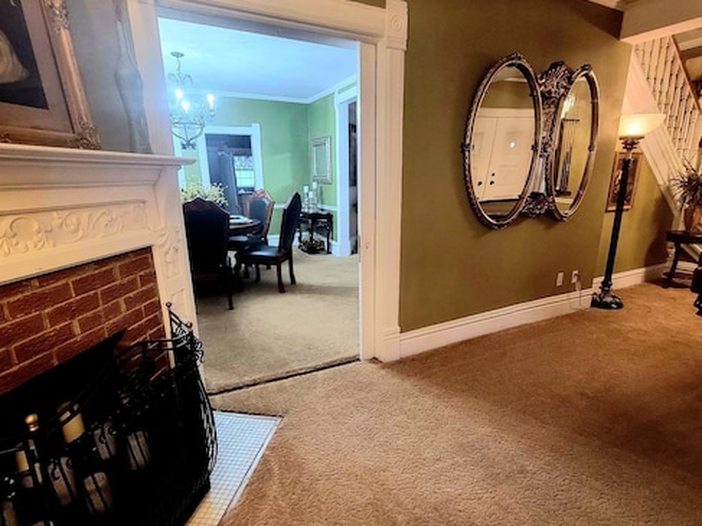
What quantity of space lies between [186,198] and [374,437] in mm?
3812

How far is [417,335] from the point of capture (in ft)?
8.66

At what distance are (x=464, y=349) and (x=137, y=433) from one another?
2.14m

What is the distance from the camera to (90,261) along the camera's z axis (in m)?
1.30

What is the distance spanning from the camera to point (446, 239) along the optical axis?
2617 millimetres

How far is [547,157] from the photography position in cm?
284

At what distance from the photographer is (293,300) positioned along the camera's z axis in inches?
151

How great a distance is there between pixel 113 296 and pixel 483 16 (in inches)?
104

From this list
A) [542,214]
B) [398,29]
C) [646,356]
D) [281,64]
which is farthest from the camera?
[281,64]

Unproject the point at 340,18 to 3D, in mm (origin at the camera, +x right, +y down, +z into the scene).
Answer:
(-50, -1284, 1966)

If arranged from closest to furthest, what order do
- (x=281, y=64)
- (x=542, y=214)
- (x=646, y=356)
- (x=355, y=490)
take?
(x=355, y=490)
(x=646, y=356)
(x=542, y=214)
(x=281, y=64)

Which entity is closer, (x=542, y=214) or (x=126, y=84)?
(x=126, y=84)

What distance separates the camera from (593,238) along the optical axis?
335 centimetres

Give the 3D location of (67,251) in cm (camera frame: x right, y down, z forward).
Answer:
(-93, -4, 121)

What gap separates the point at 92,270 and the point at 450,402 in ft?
6.07

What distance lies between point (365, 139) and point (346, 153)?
347 centimetres

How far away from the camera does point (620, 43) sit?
3016mm

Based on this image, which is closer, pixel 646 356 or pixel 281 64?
pixel 646 356

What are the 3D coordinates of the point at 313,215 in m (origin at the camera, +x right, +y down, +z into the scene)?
(-0.62, -0.79, 6.19)

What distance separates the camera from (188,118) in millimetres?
5193

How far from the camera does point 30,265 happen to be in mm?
1099

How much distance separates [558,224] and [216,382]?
297 centimetres
